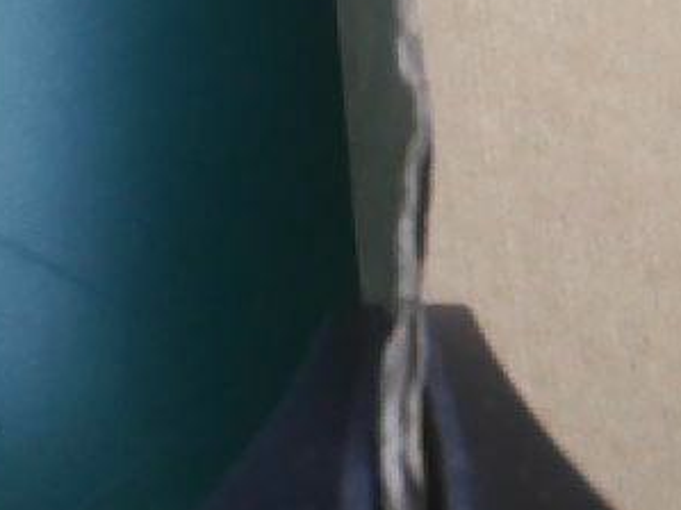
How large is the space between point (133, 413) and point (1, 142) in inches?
2.71

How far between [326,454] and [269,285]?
18.9 centimetres

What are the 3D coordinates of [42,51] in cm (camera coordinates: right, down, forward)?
(-7.1, -4.9, 26.9)

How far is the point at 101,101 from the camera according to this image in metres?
0.271

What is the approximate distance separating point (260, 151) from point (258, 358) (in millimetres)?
50

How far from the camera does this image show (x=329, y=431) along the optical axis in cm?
9.2

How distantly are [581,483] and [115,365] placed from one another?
7.55 inches

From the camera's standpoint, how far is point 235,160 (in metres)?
0.279

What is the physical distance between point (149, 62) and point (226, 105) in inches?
0.85

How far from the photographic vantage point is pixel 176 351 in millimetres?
269

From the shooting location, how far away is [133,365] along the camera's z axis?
26.6 centimetres

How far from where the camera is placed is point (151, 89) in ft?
0.903

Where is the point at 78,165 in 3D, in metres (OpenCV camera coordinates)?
(-0.061, -0.021, 0.268)

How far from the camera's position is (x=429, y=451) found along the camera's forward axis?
0.095 meters

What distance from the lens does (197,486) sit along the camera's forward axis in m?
0.266

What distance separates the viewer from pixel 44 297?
262 millimetres

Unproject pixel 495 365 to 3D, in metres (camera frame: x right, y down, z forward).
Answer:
(0.014, 0.010, 0.103)
